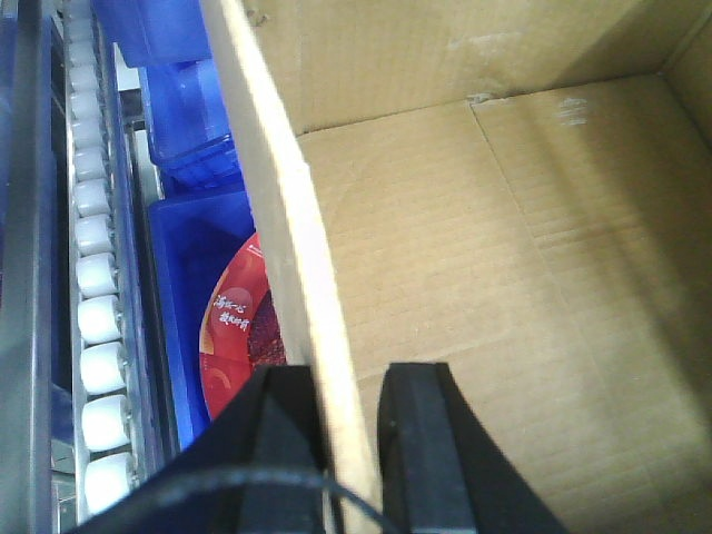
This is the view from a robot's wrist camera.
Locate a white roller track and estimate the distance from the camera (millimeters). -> [96, 324], 401 mm
